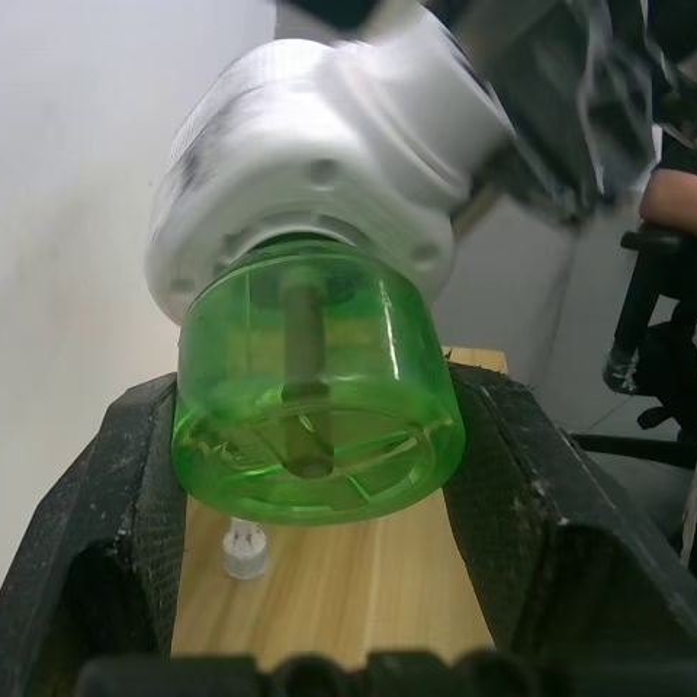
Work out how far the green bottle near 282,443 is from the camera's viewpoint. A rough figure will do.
0.08m
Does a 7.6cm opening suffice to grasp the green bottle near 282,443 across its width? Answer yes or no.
Yes
